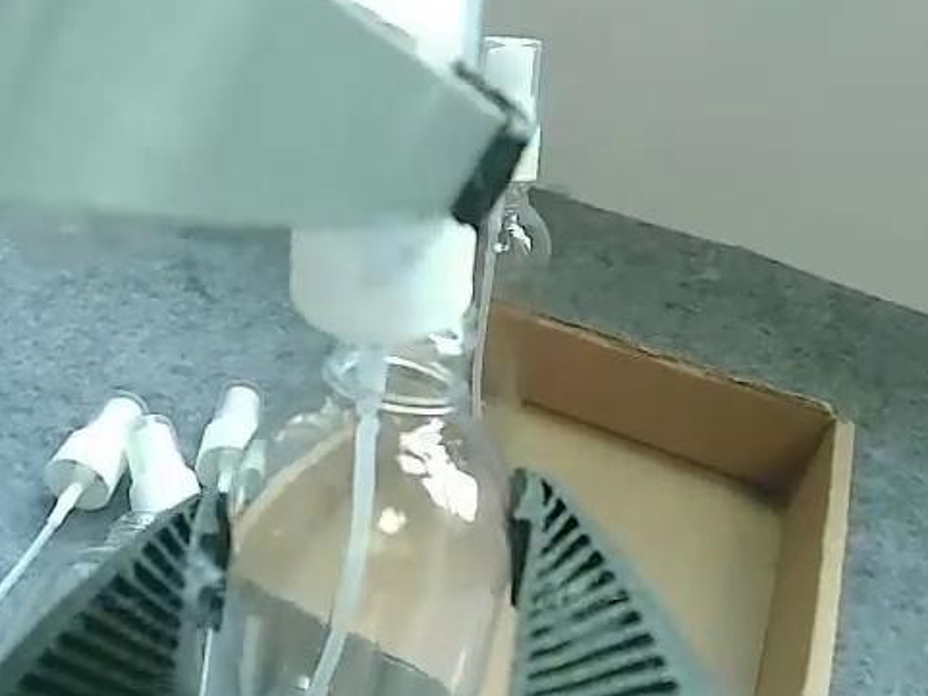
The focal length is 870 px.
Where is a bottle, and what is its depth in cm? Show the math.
Pixel: (369, 563)
Edge pixels: (230, 493), (503, 529)
Size in pixels = √((503 - 230)² + (529 - 493)²) = 275 px
Real size ≈ 4.0 cm
Distance = focal length · real size / size in pixels = 870 · 4.0 / 275 = 12.7 cm
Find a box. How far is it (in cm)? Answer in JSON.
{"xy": [710, 475], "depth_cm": 32.2}
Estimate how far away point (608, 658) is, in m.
0.09
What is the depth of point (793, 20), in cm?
39.4
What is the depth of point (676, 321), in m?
0.40
